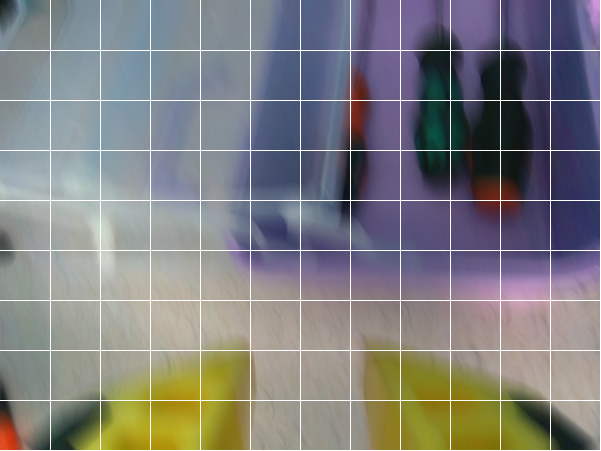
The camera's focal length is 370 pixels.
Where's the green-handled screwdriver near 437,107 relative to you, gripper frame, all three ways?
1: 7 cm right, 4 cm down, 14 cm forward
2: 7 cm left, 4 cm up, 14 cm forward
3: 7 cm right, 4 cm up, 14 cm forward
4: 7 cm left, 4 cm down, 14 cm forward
3: 7 cm right, 4 cm up, 14 cm forward

